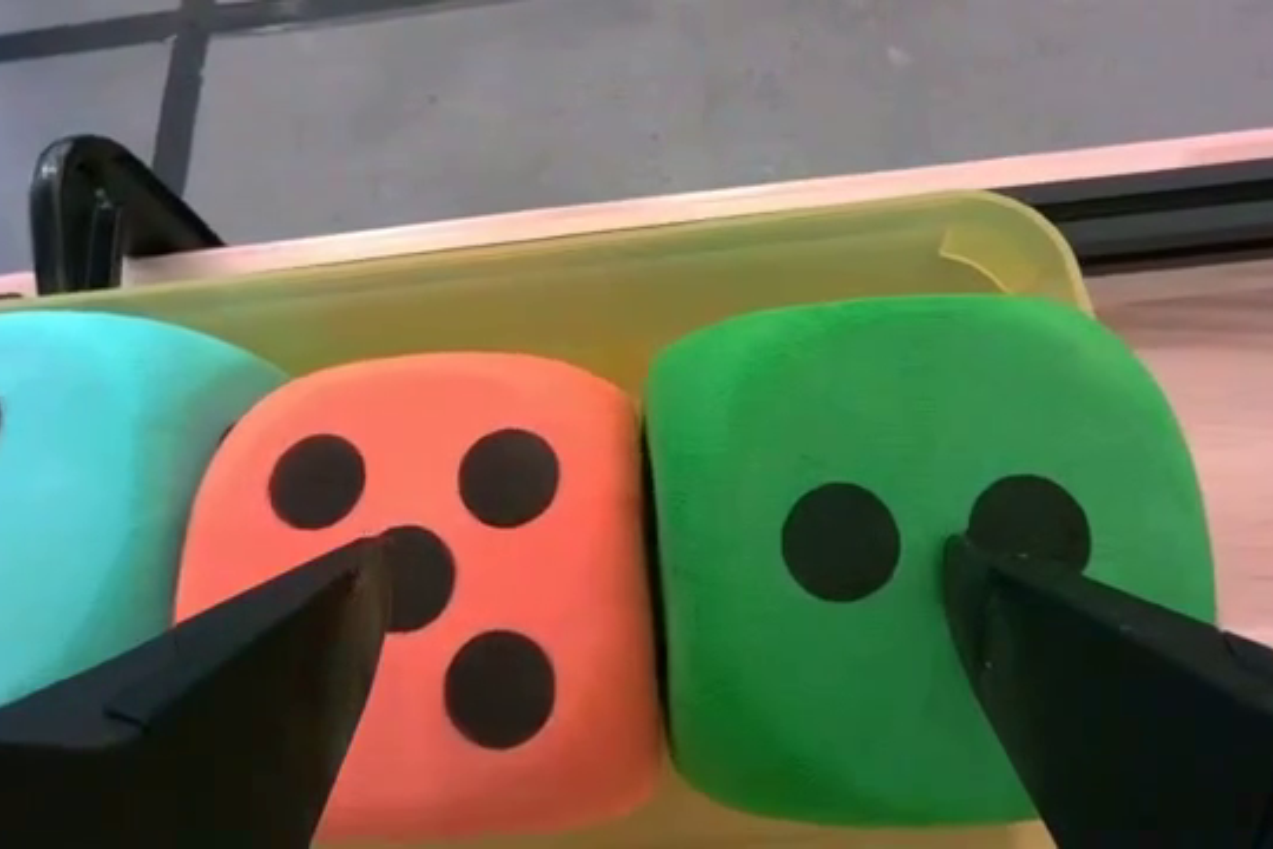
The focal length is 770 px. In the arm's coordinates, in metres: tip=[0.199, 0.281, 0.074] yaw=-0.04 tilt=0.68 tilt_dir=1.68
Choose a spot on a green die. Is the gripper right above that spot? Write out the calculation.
Green die: pixel (892, 423)
Spot straight below the gripper: (669, 564)
Gap right in the image ≈ 0.032 m
Gap up in the image ≈ 0.019 m
Image right, in the arm's axes = (cos(yaw), sin(yaw)) = (cos(-0.04), sin(-0.04)) = (0.999, -0.040)
Image up, in the arm's axes = (-sin(yaw), cos(yaw)) = (0.040, 0.999)
Move = gap right * image right + gap up * image up = 0.032 * (0.999, -0.040) + 0.019 * (0.040, 0.999) = (0.033, 0.018) m
New position = tip + move = (0.199, 0.281) + (0.033, 0.018) = (0.232, 0.299) m
Distance to move = sqrt(0.033^2 + 0.018^2) = 0.038 m
Lined up (within 0.02 m)? 0.038 >= 0.02, so no
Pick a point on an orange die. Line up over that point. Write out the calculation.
Orange die: pixel (463, 451)
Spot straight below the gripper: (669, 564)
Gap right in the image ≈ -0.033 m
Gap up in the image ≈ 0.019 m
Image right, in the arm's axes = (cos(yaw), sin(yaw)) = (cos(-0.04), sin(-0.04)) = (0.999, -0.040)
Image up, in the arm's axes = (-sin(yaw), cos(yaw)) = (0.040, 0.999)
Move = gap right * image right + gap up * image up = -0.033 * (0.999, -0.040) + 0.019 * (0.040, 0.999) = (-0.032, 0.020) m
New position = tip + move = (0.199, 0.281) + (-0.032, 0.020) = (0.167, 0.301) m
Distance to move = sqrt((-0.032)^2 + 0.020^2) = 0.038 m
Lined up already (within 0.02 m)? 0.038 >= 0.02, so no
